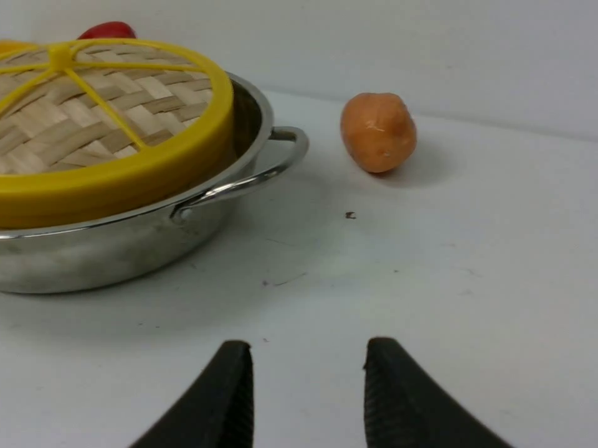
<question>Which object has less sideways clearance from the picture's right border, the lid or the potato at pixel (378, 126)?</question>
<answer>the potato</answer>
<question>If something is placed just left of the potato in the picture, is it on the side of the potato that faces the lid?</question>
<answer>yes</answer>
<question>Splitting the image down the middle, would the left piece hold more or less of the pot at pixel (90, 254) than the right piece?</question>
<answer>more</answer>
